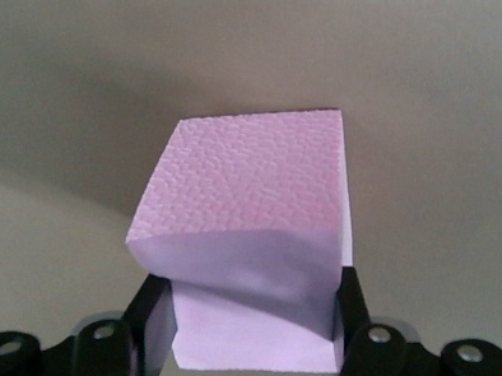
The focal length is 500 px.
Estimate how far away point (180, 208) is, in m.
0.136
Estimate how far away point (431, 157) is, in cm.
17.9
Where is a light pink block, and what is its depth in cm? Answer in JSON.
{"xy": [243, 214], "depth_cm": 13.1}
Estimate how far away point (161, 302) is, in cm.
13.6
